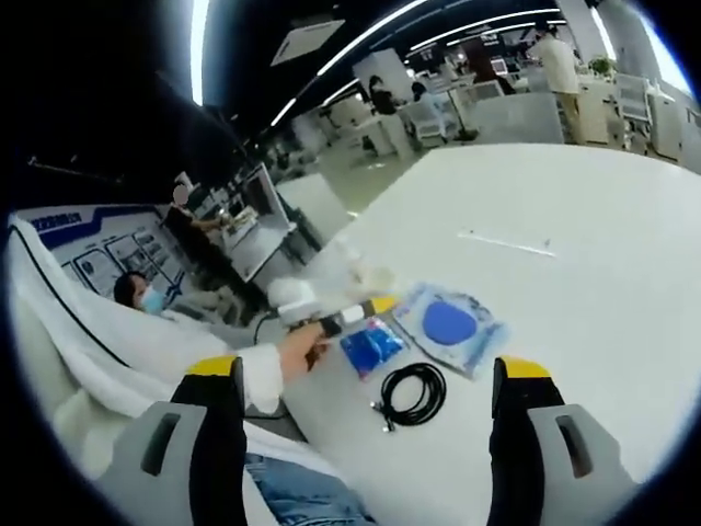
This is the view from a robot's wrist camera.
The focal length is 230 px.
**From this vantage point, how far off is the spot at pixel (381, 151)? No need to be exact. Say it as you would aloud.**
Four hundred twenty-eight centimetres

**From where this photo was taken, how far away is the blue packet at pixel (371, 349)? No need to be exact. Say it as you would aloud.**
Forty-one centimetres

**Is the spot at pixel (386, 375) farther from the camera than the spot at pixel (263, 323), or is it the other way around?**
The spot at pixel (263, 323)

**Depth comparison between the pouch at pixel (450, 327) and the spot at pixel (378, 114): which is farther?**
The spot at pixel (378, 114)

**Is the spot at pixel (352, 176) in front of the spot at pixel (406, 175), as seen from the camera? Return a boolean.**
False

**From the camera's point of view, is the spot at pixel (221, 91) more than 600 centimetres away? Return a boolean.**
False

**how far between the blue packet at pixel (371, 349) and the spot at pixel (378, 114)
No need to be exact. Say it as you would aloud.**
Three hundred ninety-two centimetres

